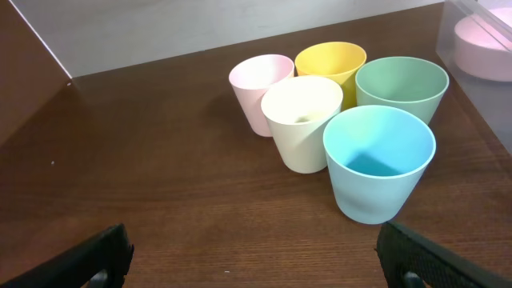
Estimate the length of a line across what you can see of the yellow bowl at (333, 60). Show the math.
Physical size ≈ 7.0 cm
Edge pixels: (295, 65), (354, 78)
Size in the image = √((354 - 295)² + (78 - 65)²) = 60 px
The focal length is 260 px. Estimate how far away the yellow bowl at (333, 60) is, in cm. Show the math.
Distance from the camera = focal length × physical size / size in the image = 260 × 7.0 / 60 = 30.3 cm
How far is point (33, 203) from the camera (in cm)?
35.3
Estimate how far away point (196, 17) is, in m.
0.563
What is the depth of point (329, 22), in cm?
55.9
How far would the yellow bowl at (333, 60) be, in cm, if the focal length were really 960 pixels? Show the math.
Distance from the camera = focal length × physical size / size in the image = 960 × 7.0 / 60 = 112.0 cm
